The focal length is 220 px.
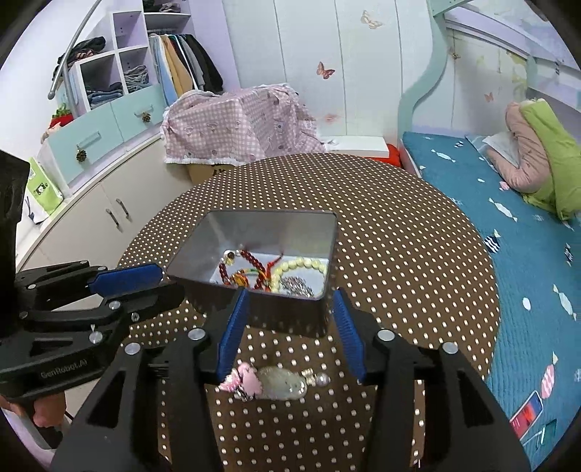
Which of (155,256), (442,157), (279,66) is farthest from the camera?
(279,66)

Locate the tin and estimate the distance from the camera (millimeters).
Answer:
(254, 227), 237 millimeters

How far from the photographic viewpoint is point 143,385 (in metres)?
0.049

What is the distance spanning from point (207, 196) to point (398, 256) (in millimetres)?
349

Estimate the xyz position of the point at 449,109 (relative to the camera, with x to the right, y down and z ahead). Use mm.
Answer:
(1083, -867, 1053)

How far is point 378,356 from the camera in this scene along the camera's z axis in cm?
6.6

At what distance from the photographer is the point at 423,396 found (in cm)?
12.0

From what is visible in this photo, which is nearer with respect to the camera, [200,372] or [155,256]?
[200,372]

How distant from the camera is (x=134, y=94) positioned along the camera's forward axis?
75.7cm

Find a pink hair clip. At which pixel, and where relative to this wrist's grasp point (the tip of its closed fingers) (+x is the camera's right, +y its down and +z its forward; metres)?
[268, 385], offset (-0.018, 0.079, 0.016)

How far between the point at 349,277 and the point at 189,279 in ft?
0.506

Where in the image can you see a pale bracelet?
(300, 265)

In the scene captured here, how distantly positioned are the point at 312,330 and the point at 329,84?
5.029 feet

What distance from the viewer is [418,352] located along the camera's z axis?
6.5 cm

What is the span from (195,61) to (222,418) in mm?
1626

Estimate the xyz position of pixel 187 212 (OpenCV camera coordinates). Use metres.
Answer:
(-0.189, -0.044, 0.380)

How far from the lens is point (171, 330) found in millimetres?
202

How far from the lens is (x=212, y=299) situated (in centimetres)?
17.6

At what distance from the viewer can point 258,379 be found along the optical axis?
14.9 cm

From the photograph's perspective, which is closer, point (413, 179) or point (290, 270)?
point (290, 270)
